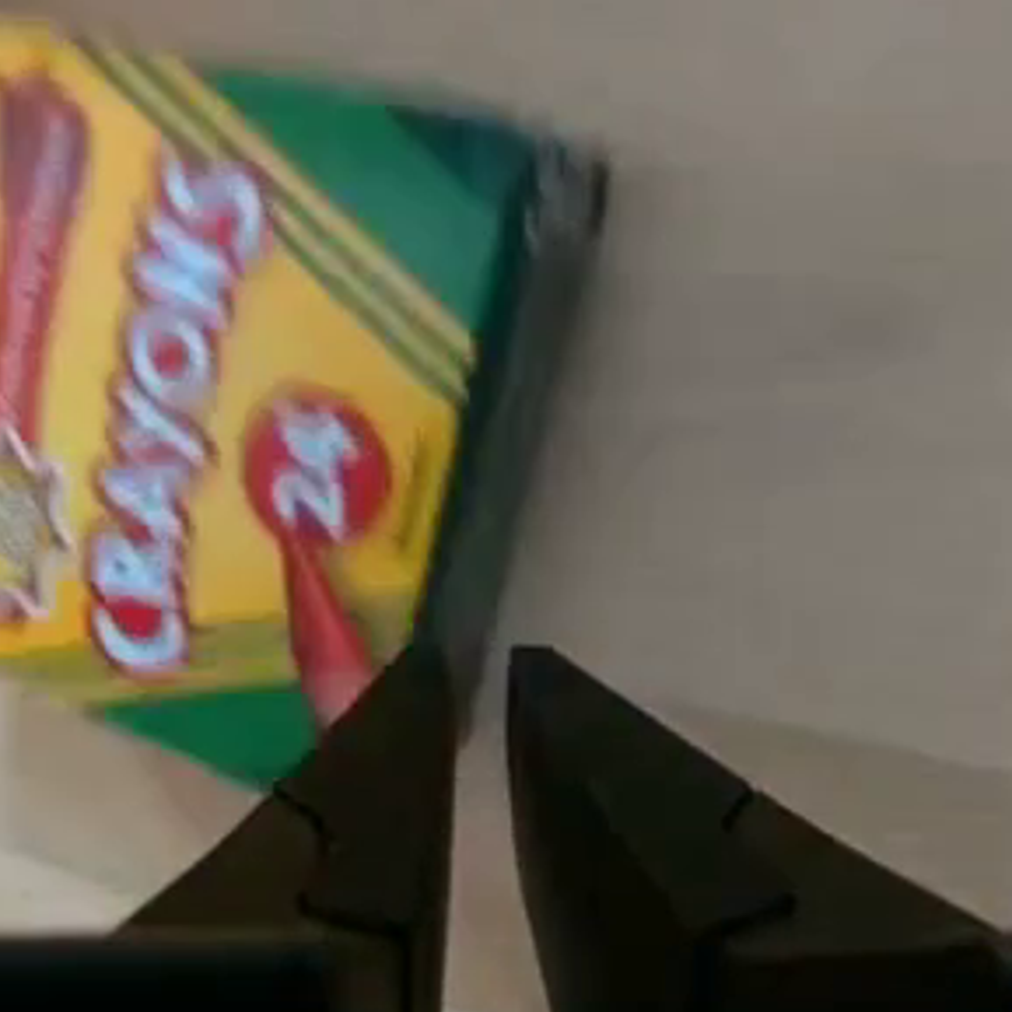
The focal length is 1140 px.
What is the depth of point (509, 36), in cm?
12.7
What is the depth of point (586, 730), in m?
0.085
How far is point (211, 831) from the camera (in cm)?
16.0
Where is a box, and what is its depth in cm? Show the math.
Pixel: (155, 299)
Opposite edges: (59, 691), (188, 63)
Span in pixels = √((188 - 59)² + (691 - 63)²) = 641 px
Real span ≈ 6.8 cm
Depth = focal length × real span / span in pixels = 1140 × 6.8 / 641 = 12.1 cm
